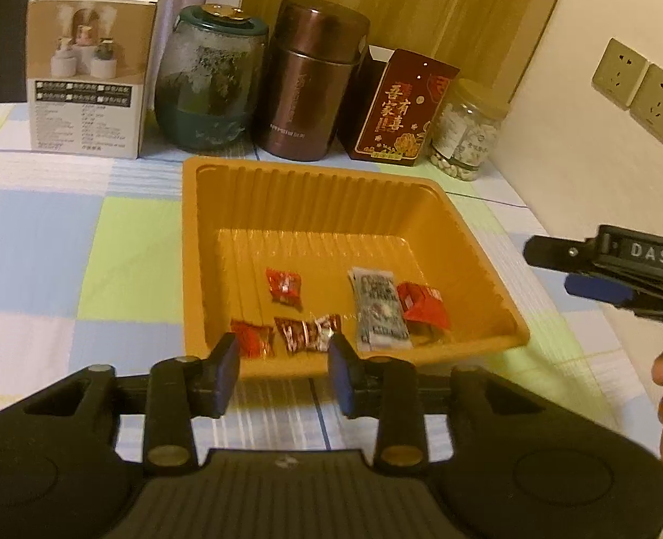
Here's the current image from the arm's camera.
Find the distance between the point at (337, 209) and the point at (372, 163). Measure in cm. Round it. 18 centimetres
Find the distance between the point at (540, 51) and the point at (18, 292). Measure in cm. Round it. 80 centimetres
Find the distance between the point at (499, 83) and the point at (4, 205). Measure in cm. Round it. 74 centimetres
